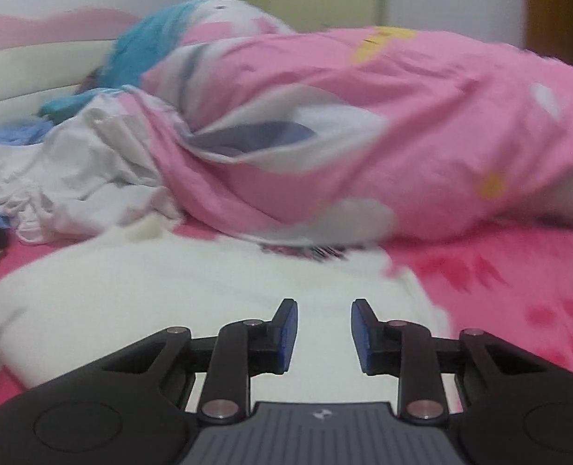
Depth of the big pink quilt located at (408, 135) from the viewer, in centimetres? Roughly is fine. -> Somewhere near 45 centimetres.
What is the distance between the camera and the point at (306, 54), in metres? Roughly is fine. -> The camera is 0.50 metres from the point at (306, 54).
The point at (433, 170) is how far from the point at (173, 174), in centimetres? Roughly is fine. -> Approximately 39 centimetres.
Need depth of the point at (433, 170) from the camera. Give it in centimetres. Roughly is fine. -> Approximately 44 centimetres.
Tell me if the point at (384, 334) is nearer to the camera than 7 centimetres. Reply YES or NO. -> NO
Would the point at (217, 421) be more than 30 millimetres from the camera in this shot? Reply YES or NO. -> YES
